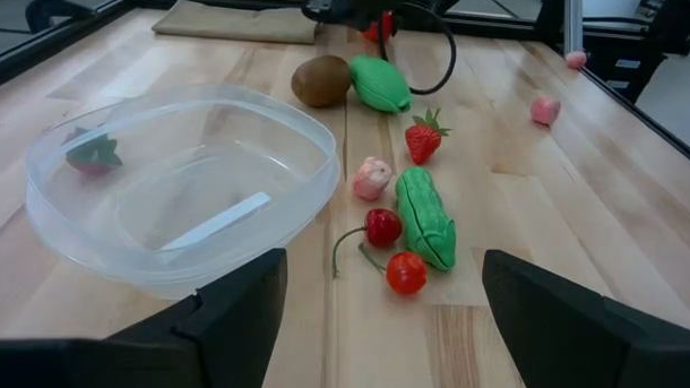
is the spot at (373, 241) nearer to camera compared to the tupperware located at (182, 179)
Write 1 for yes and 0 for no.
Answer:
1
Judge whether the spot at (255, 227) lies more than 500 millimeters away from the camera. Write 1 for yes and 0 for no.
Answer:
0
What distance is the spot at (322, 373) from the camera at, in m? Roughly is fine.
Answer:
0.17 meters
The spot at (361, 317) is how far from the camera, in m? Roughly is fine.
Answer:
0.20 meters
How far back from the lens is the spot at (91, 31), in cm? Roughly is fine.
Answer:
50 centimeters
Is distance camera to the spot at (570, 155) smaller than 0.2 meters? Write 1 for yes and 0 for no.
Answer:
0
